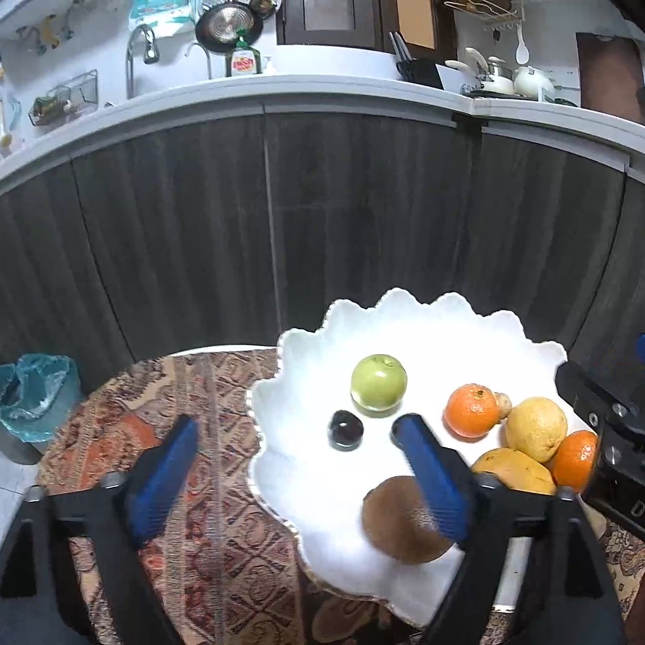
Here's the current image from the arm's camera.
> would the dark plum be more than 1 cm across
Answer yes or no.
yes
> For this image, determine the depth of the brown kiwi. Tell me briefly.
Approximately 13.5 cm.
> Set the gripper width for the green apple: how wide is it? Tell me briefly.
Somewhere near 4.6 cm.
> The white scalloped platter or the mango: which one is farther away from the camera? Tell me briefly.
The white scalloped platter lies farther out.
